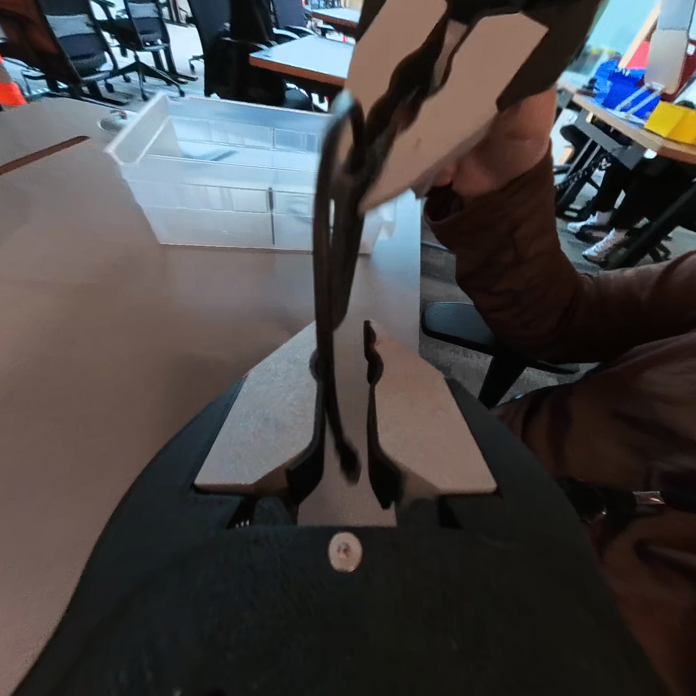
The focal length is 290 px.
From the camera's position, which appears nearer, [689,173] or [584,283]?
[584,283]

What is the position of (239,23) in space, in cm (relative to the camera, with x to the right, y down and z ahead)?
(-53.6, -160.3, 144.0)

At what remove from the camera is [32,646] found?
0.479 ft

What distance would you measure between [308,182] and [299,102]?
6.945ft

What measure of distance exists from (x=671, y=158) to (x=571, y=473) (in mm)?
2069

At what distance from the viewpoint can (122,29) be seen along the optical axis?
8.224 ft

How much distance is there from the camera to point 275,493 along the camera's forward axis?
0.066 m

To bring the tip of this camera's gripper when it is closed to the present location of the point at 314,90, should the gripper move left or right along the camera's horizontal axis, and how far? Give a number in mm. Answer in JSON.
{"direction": "left", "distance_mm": 158}

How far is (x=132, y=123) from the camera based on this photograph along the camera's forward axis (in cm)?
31.0

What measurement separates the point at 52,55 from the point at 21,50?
0.606 ft

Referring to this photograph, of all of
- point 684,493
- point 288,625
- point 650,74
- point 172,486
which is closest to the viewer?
point 288,625

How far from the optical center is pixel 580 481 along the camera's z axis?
0.791 ft

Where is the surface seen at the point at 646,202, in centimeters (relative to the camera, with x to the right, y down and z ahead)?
(180.4, -88.2, 176.5)

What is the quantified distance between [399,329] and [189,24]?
266.47 inches

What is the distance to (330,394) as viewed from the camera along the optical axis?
0.395 feet

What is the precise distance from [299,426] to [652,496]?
0.938 feet

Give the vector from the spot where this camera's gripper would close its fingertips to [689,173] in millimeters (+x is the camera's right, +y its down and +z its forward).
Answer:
(1739, -875, 1334)

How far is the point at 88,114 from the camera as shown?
561 millimetres

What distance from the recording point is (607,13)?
390.2cm

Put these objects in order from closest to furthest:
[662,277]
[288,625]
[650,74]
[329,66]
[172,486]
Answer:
1. [288,625]
2. [172,486]
3. [662,277]
4. [329,66]
5. [650,74]

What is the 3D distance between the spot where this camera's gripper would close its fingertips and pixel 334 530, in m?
0.111

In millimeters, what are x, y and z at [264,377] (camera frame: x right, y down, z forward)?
(-27, 10, 94)

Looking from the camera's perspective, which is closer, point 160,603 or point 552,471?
point 160,603

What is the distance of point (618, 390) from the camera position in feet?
0.907

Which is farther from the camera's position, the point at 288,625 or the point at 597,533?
the point at 597,533

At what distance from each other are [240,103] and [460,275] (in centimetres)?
39.1

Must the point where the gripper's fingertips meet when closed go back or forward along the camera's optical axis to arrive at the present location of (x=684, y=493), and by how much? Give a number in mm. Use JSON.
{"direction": "forward", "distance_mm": 55}
